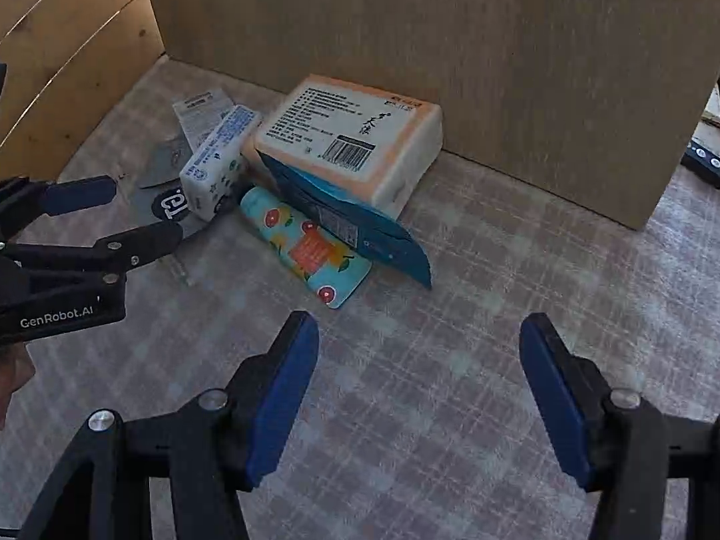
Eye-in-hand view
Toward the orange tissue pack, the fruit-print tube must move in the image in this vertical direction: up.
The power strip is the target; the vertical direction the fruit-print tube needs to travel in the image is up.
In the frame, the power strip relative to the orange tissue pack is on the right.
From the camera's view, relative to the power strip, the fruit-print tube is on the left.
